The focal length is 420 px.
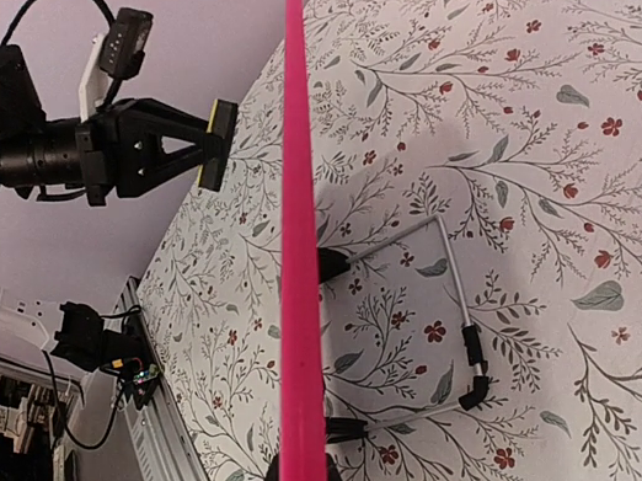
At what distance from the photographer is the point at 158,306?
0.642 meters

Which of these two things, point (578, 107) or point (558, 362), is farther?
point (578, 107)

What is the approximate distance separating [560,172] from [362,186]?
19.4cm

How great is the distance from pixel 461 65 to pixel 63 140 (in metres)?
0.365

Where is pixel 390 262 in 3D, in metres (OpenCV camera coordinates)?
(0.058, 0.018, 0.346)

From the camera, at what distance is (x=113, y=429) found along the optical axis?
1.990 ft

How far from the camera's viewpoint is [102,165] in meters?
0.272

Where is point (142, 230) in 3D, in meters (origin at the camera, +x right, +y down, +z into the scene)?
(-0.349, -0.021, 0.770)

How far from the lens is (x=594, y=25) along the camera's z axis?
27.6 centimetres

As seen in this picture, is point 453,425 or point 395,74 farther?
point 395,74

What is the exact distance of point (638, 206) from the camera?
0.215 meters

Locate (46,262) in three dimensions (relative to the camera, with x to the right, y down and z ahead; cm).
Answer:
(-53.2, 3.9, 69.3)

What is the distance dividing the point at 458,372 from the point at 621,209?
155mm

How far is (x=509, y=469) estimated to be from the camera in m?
0.212

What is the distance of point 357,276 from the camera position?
36.9 cm

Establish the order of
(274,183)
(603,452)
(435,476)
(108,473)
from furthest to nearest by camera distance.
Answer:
(108,473) > (274,183) > (435,476) > (603,452)

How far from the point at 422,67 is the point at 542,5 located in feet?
0.478

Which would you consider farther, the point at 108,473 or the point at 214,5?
the point at 214,5

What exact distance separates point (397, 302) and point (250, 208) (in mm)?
284

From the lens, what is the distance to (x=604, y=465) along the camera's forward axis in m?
0.174

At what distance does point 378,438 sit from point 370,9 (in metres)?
0.539

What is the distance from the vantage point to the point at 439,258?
314mm

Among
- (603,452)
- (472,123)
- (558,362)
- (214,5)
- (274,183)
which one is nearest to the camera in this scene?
(603,452)
